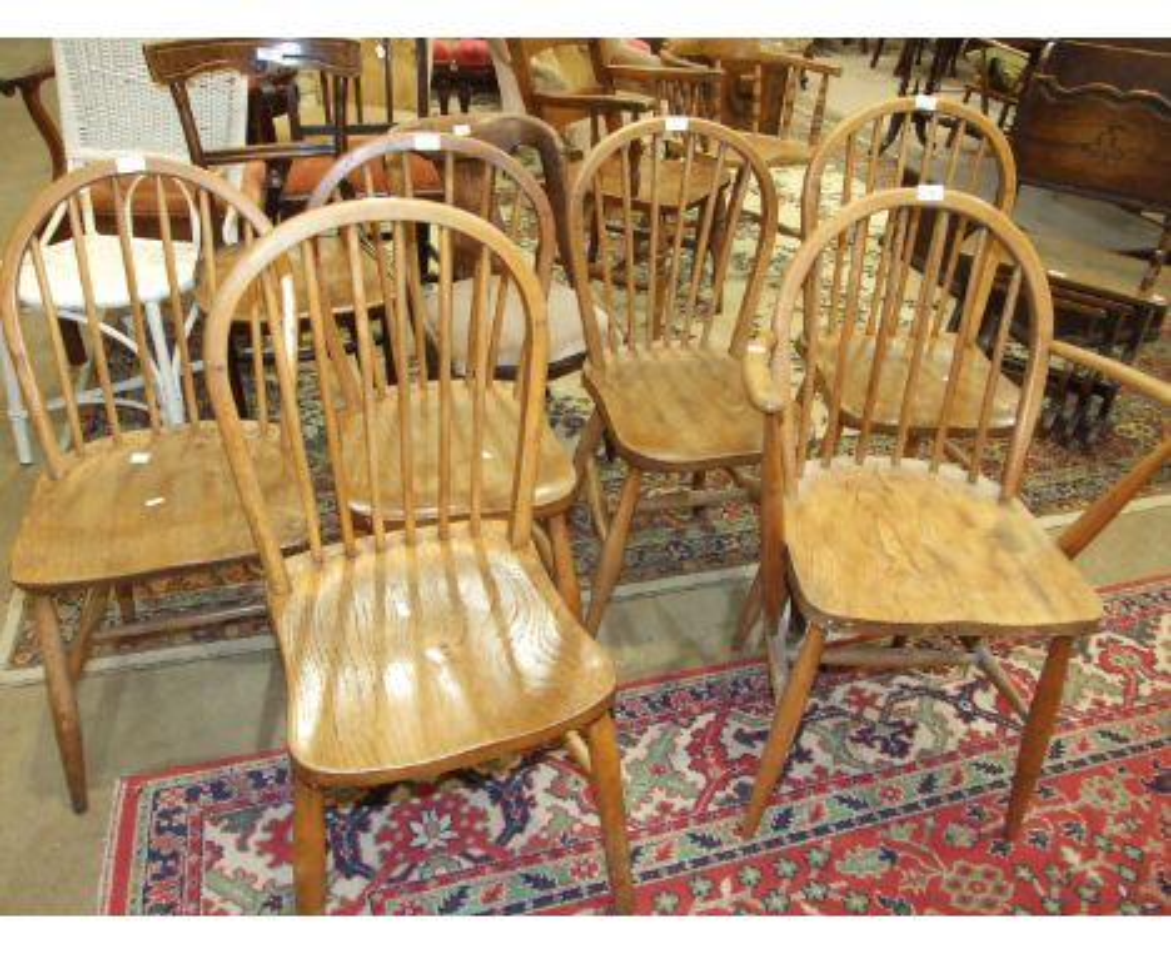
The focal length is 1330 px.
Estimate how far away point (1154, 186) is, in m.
2.752
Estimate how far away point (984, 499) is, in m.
2.049
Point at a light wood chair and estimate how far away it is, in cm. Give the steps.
Position in the image: (439, 579)
Edge pixels: (359, 203), (619, 909)
Apparent size = sqrt((619 - 359)^2 + (909 - 203)^2) = 752 px
Real size ≈ 99.6 cm
Distance = focal length * real size / apparent size = 1330 * 99.6 / 752 = 176.2 cm
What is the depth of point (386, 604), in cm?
179.7
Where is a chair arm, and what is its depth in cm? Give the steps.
Position in the image: (596, 101)
Edge pixels: (534, 98), (654, 103)
Apparent size = sqrt((654 - 534)^2 + (103 - 98)^2) = 120 px
Real size ≈ 27.2 cm
Distance = focal length * real size / apparent size = 1330 * 27.2 / 120 = 301.5 cm
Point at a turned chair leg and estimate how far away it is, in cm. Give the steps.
Position in the image: (61, 699)
Edge pixels: (41, 596), (83, 812)
Apparent size = sqrt((83 - 41)^2 + (812 - 596)^2) = 220 px
Real size ≈ 31.9 cm
Distance = focal length * real size / apparent size = 1330 * 31.9 / 220 = 192.8 cm
